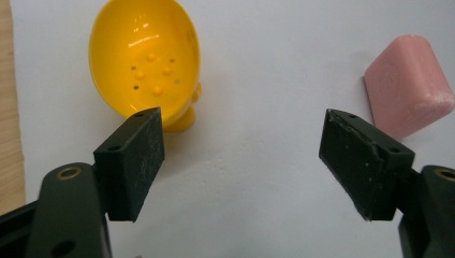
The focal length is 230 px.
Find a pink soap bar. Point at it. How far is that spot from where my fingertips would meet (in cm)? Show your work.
Where the fingertips would meet: at (237, 118), depth: about 10.8 cm
Pink soap bar: at (411, 97), depth: about 17.2 cm
Ahead = object depth - fingertip depth = 17.2 - 10.8 = 6.4 cm
Right of the fingertips: about 13.2 cm
Down from the fingertips: about -1.9 cm
Total distance = sqrt(ahead^2 + right^2 + down^2) = sqrt(6.4^2 + 13.2^2 + (-1.9)^2) = 14.8 cm
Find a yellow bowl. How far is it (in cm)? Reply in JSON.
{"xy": [144, 57], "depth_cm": 19.4}
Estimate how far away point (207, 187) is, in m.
0.172
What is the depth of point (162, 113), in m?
0.174
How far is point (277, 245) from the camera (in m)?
0.158
